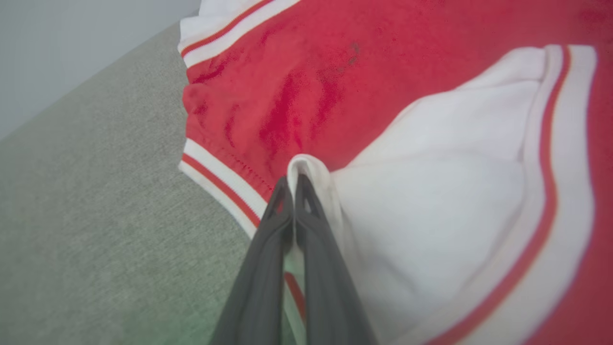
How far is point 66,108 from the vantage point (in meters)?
0.206

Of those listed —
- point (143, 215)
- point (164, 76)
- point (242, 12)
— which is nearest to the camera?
point (143, 215)

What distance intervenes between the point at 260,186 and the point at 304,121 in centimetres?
3.9

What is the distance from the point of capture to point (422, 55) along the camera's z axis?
121mm

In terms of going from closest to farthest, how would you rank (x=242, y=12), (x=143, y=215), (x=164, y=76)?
(x=143, y=215) → (x=242, y=12) → (x=164, y=76)

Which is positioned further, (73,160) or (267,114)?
(73,160)

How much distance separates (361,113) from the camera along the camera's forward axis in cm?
11.5

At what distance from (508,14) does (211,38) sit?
0.570 feet

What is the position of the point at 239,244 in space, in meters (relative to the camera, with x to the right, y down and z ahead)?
(-0.030, 0.035, 0.102)

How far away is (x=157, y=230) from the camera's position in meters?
0.114

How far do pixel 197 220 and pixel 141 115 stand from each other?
10.1 centimetres

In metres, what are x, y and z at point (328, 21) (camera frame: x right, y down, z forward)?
(0.014, -0.089, 0.142)

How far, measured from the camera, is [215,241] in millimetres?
105

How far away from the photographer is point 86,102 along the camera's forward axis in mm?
197

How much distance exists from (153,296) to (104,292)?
0.030m

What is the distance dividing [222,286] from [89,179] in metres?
0.122

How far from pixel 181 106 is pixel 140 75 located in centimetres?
7.9

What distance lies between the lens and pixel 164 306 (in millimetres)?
97

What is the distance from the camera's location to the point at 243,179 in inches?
4.26

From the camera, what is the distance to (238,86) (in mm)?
137

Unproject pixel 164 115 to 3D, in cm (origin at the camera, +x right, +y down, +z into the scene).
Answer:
(-9.4, -3.3, 15.3)

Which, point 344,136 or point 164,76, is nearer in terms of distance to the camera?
point 344,136

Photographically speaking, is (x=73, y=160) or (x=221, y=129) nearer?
(x=221, y=129)
